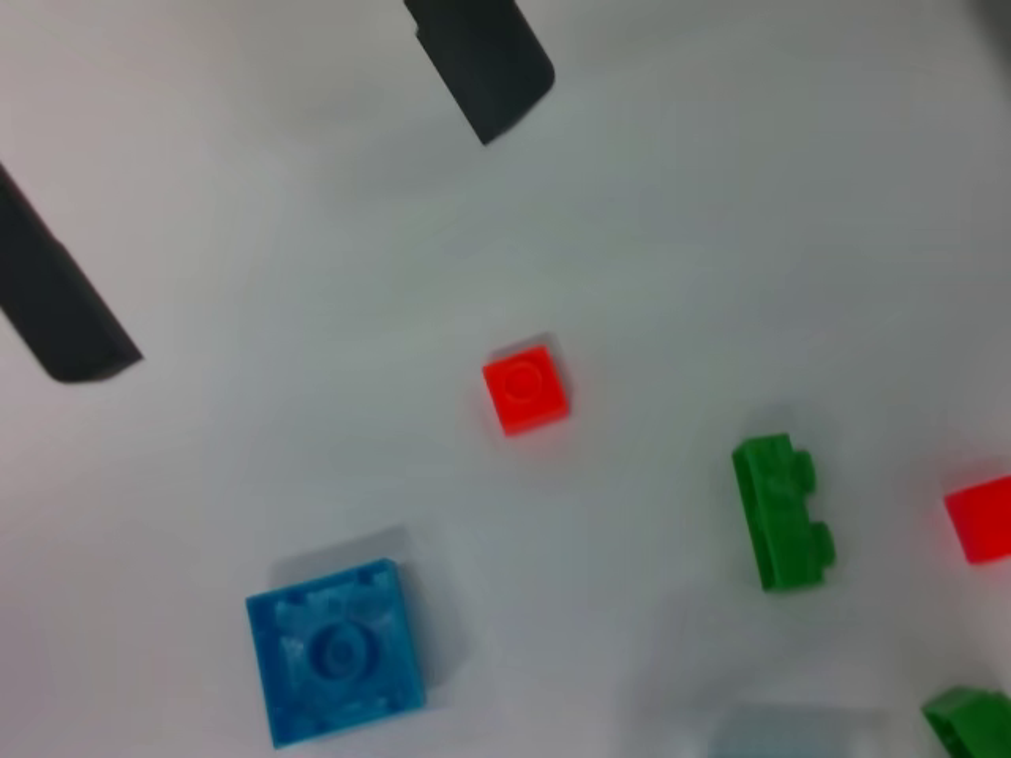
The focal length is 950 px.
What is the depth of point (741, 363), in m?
0.219
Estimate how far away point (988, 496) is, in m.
0.200
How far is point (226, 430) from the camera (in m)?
0.224
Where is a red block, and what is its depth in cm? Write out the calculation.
Pixel: (525, 382)
Edge pixels: (514, 356), (539, 426)
Size in pixels = √((539 − 514)² + (426 − 356)²) = 74 px
Real size ≈ 1.7 cm
Depth = focal length × real size ÷ size in pixels = 950 × 1.7 ÷ 74 = 21.8 cm
